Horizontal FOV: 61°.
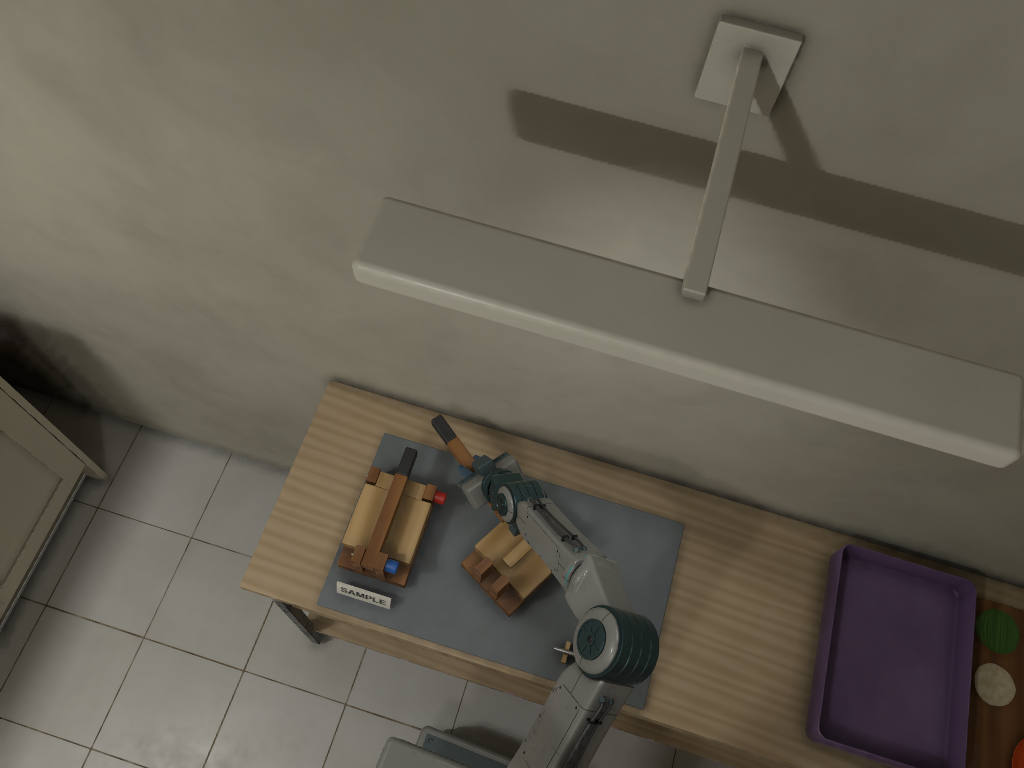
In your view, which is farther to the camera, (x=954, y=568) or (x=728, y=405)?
(x=954, y=568)

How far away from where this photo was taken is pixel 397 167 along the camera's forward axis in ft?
3.91

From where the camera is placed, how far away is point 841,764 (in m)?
1.64

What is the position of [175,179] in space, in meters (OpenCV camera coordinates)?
(-0.534, -0.324, 1.389)

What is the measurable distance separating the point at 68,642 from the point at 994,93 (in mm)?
2534

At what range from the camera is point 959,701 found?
5.449ft

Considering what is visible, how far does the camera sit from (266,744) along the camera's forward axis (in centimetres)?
234.9

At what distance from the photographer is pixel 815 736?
1.61 metres

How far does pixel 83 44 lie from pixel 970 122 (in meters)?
1.08

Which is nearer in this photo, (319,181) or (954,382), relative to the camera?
(954,382)

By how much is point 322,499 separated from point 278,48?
991 millimetres

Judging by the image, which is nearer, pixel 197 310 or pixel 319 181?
pixel 319 181

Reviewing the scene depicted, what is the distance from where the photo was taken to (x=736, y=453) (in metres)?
1.66

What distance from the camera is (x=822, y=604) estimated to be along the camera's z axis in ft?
5.79

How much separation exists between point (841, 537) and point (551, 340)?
81.0 cm

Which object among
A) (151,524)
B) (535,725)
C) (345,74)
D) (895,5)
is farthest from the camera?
(151,524)

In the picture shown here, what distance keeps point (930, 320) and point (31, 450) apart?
82.14 inches

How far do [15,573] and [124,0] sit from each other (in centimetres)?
179.0

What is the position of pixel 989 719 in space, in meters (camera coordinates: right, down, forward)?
(0.915, 0.643, 1.678)

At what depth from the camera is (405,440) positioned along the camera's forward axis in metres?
1.86

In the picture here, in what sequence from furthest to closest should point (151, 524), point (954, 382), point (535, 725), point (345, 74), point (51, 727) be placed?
point (151, 524)
point (51, 727)
point (535, 725)
point (345, 74)
point (954, 382)

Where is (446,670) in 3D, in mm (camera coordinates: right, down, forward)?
(-172, 750, 2292)

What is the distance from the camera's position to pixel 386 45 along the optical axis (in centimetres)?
99.9
